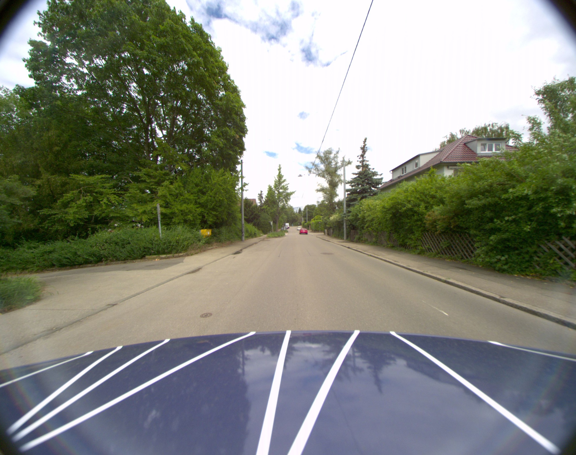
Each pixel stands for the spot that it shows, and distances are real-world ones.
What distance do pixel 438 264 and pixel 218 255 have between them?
37.1 ft

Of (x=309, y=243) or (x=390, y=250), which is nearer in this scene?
(x=390, y=250)

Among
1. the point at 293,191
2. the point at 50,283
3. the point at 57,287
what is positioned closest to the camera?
the point at 57,287

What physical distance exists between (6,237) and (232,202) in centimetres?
1112

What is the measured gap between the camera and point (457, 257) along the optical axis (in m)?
7.80

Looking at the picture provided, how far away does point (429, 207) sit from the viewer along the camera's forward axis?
957 cm

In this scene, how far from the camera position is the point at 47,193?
11.2 meters

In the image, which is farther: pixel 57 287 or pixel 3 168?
pixel 3 168

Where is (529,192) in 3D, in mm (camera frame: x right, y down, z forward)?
(5750, -887, 4834)

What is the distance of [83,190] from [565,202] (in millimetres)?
20874

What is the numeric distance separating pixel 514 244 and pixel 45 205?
21.2m

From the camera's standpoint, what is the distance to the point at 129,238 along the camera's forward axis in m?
10.5

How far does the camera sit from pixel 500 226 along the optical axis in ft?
19.5

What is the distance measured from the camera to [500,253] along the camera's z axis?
231 inches

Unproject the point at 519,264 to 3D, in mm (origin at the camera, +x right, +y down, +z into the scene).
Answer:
(6330, 965, 5557)

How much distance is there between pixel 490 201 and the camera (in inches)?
234

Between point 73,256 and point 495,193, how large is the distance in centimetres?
1733

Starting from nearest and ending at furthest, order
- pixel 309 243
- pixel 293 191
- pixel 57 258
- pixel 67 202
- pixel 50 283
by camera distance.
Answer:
pixel 50 283
pixel 57 258
pixel 67 202
pixel 309 243
pixel 293 191

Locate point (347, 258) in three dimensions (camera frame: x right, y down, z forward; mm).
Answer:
(3084, 1537, 10714)

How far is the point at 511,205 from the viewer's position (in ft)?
18.0

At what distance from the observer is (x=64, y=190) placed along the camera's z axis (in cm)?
1184

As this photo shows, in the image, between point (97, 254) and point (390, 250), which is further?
point (390, 250)

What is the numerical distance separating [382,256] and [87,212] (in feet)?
58.8
